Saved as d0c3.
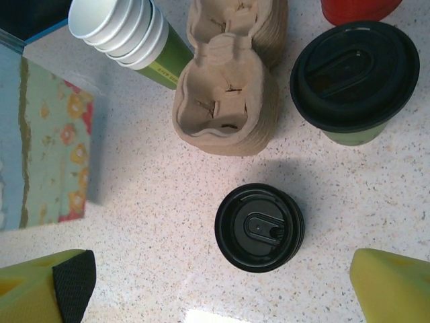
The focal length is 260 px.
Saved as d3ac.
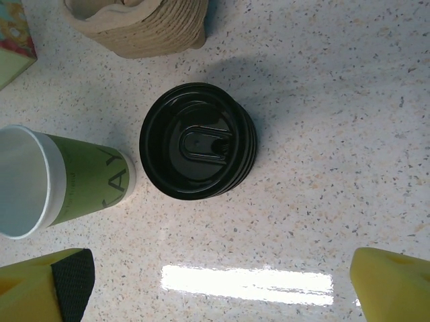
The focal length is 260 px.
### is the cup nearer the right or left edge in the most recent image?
Left

